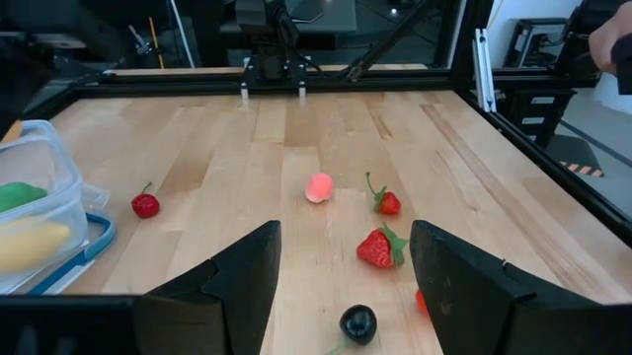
If you spun the picture half a turn, which of the strawberry at (x=378, y=250) or the pink ball would sit higher in the frame? The strawberry.
Which of the strawberry at (x=378, y=250) or the pink ball leaves more empty space between itself and the bottom of the image? The pink ball.
